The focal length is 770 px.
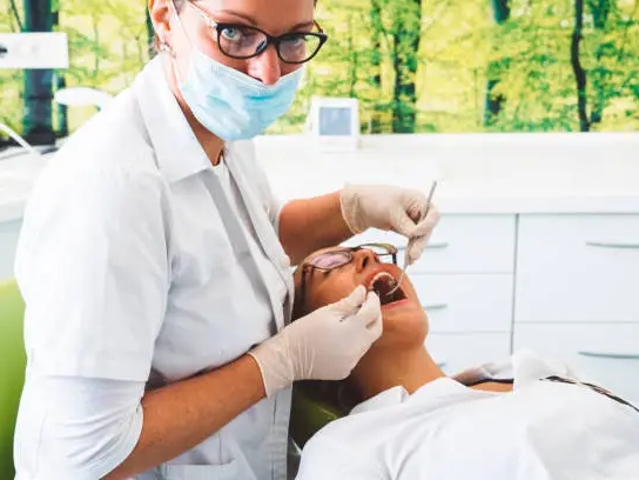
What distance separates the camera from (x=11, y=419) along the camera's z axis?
1148mm

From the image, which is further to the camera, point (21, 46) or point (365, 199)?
point (21, 46)

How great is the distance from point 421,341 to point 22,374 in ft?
2.33

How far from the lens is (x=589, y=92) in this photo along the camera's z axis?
268 centimetres

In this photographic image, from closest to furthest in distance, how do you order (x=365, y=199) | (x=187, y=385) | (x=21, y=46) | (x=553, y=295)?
(x=187, y=385) → (x=365, y=199) → (x=553, y=295) → (x=21, y=46)

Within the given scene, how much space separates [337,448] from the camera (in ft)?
4.00

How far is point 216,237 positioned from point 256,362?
20 cm

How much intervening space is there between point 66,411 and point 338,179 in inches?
57.0

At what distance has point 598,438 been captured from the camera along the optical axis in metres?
1.20

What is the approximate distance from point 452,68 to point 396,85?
0.66 feet

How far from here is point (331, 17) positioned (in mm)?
2636

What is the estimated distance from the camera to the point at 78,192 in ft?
3.12

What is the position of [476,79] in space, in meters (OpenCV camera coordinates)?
(0.55, -0.56, 2.68)

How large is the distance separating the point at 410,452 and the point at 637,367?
1.27 m

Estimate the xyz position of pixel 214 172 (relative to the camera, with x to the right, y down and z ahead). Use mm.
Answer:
(-162, -104, 1189)

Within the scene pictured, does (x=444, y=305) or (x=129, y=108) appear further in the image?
(x=444, y=305)

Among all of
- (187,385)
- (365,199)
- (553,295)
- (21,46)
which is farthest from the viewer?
(21,46)

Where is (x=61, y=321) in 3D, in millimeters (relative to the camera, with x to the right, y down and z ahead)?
(-309, 98, 923)

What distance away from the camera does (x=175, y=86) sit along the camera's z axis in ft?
3.82

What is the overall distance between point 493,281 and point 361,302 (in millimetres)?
907

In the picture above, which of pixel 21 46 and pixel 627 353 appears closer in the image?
pixel 627 353

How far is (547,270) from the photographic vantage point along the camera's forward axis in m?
2.14

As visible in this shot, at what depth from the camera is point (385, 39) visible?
266 cm
